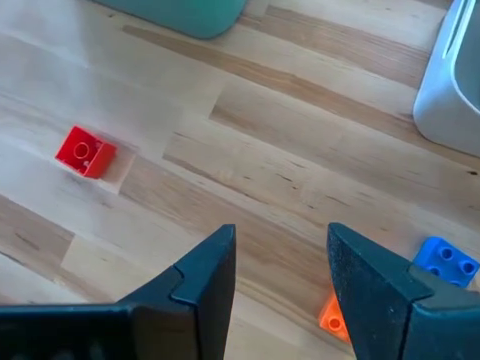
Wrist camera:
Suppose a haze effect is added that grows stronger toward the bottom of the picture; which of the red cube at pixel [84, 152] or the orange block at pixel [331, 320] looks hazier?
the orange block
If the camera image were flipped horizontally, on which side of the orange block at pixel [331, 320] would the blue block at pixel [446, 260] appear, right or left?
left
Moving the orange block at pixel [331, 320] away from the photo's centre by pushing: which side is the pusher on, right or left?
left
Is the list [the red cube at pixel [84, 152], the blue block at pixel [446, 260]] already sorted by image x from smallest to largest, with x growing rightward?
yes
